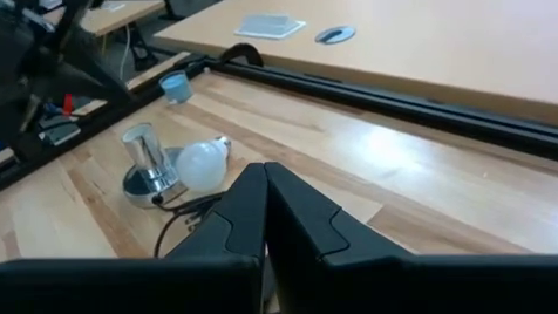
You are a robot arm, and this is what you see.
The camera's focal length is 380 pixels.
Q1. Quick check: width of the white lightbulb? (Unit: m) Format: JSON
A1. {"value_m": 0.058}

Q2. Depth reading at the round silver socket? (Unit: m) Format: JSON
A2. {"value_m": 0.458}

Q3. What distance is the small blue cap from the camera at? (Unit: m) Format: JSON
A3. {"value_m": 0.682}

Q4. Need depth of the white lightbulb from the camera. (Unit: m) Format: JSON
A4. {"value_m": 0.429}

